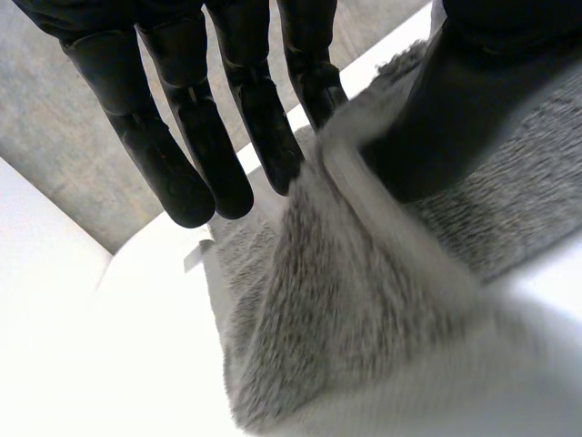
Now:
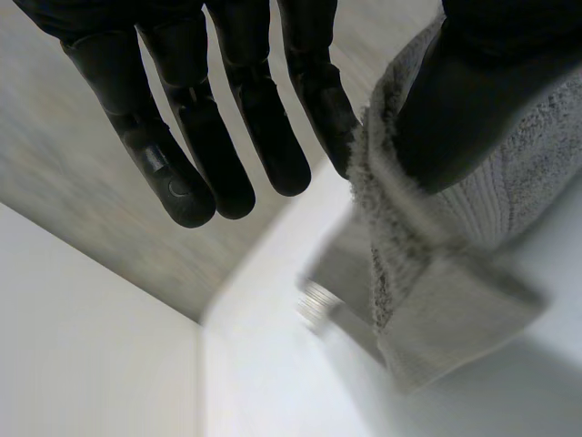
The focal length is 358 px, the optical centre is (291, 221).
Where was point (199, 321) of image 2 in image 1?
[113, 253]
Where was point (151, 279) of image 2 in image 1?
[67, 195]
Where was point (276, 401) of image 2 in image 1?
[142, 340]
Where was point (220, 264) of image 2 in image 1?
[149, 197]
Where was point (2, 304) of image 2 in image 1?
out of view
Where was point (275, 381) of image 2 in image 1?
[149, 319]
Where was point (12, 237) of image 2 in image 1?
out of view
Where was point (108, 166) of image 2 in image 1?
[37, 53]
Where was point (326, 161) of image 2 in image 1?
hidden
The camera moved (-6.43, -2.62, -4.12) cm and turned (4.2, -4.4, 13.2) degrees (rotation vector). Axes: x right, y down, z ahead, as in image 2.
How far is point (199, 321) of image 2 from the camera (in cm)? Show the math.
Same point in image 1: (113, 253)
Lens distortion: small
With the camera's turn undone = (113, 253) rotated by (-4.2, 4.4, -13.2) degrees = (158, 314)
Shift in x = 158 - 199 = -41 px
Pixels from centre = 158 - 291 = -133 px
Depth = (focal length * move right - pixels from centre * move ahead) / shift = (358 * (-6.43) - (-133) * (-4.12)) / (-41) = (-2301.94 - 547.96) / (-41) = -2849.9 / (-41) = 69.5 cm
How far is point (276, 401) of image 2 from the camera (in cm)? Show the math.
Same point in image 1: (142, 340)
Lens distortion: small
With the camera's turn undone = (142, 340) rotated by (-4.2, 4.4, -13.2) degrees = (203, 395)
Shift in x = 203 - 276 = -73 px
Pixels from centre = 203 - 291 = -88 px
Depth = (focal length * move right - pixels from centre * move ahead) / shift = (358 * (-6.43) - (-88) * (-4.12)) / (-73) = (-2301.94 - 362.56) / (-73) = -2664.5 / (-73) = 36.5 cm
